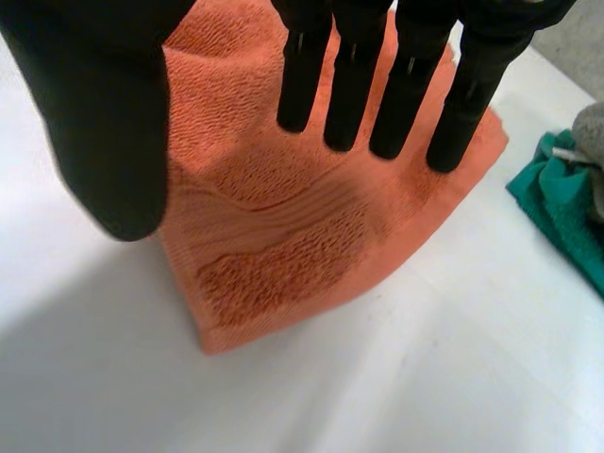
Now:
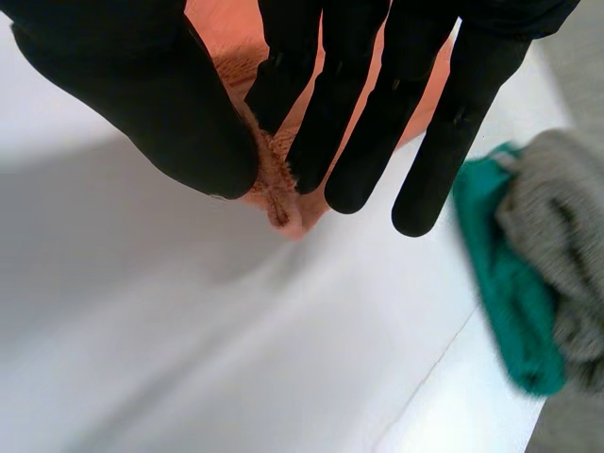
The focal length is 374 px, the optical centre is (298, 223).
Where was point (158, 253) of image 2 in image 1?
[287, 416]
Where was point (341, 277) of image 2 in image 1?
[474, 353]
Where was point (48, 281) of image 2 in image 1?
out of view
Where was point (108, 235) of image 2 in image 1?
[230, 419]
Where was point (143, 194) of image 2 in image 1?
[248, 353]
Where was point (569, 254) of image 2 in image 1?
out of view
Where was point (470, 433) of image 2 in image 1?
out of view
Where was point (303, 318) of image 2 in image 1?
[460, 421]
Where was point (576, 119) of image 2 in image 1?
[588, 83]
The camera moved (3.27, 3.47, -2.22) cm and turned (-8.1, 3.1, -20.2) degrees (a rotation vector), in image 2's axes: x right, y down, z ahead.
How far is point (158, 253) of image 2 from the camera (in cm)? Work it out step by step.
Same point in image 1: (287, 416)
Lens distortion: small
Corrected for the turn = (287, 416) rotated by (8.1, -3.1, 20.2) degrees = (214, 337)
Parallax in y = 337 − 253 = 84 px
Pixels from centre = 337 − 223 = 114 px
Depth = (focal length × move down − pixels from centre × move ahead) / parallax = (374 × 3.47 − 114 × (-2.22)) / 84 = (1297.78 − (-253.08)) / 84 = 1550.86 / 84 = 18.5 cm
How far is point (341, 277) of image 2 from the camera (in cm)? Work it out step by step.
Same point in image 1: (474, 353)
Lens distortion: small
Corrected for the turn = (474, 353) rotated by (8.1, -3.1, 20.2) degrees = (400, 340)
Parallax in y = 340 − 277 = 63 px
Pixels from centre = 340 − 223 = 117 px
Depth = (focal length × move down − pixels from centre × move ahead) / parallax = (374 × 3.47 − 117 × (-2.22)) / 63 = (1297.78 − (-259.74)) / 63 = 1557.52 / 63 = 24.7 cm
